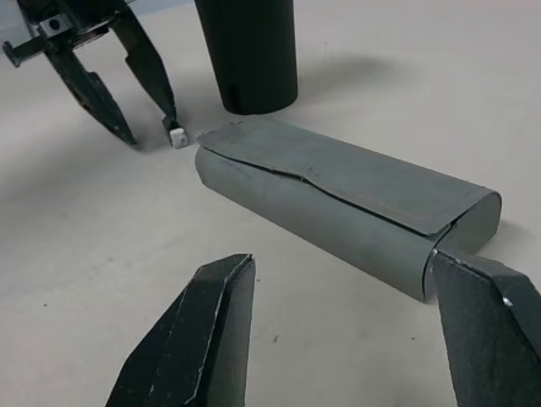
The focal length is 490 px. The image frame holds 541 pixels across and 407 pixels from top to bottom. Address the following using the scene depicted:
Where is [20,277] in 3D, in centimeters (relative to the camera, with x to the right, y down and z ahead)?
(-12.2, 3.6, 23.9)

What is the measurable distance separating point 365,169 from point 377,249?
1.73 inches

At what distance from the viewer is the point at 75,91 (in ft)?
1.057

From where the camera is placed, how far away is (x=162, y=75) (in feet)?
1.089

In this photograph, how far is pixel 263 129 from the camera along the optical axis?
0.272 meters

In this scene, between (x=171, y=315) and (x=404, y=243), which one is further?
(x=404, y=243)

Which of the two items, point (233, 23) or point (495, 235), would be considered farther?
point (233, 23)

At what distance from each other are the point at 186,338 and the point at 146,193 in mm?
229

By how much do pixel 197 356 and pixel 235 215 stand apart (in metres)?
0.191

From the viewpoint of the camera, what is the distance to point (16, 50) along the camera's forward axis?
30.4 centimetres

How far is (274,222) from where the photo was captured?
24.4 centimetres

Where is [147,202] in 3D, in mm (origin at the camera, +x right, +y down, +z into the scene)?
(-70, 0, 281)

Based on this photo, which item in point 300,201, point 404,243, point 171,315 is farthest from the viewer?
point 300,201

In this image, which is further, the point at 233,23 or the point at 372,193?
the point at 233,23

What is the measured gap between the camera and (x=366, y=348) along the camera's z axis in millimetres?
170

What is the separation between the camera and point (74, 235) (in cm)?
26.3

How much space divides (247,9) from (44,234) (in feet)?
0.616

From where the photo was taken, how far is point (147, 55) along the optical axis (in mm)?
327

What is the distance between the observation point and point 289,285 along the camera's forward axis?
205 millimetres

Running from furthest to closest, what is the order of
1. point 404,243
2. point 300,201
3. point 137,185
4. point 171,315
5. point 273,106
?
1. point 273,106
2. point 137,185
3. point 300,201
4. point 404,243
5. point 171,315

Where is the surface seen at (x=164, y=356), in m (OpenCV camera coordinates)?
(-0.015, 0.021, 0.068)

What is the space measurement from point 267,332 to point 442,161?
147 millimetres

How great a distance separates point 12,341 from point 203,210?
0.356 feet
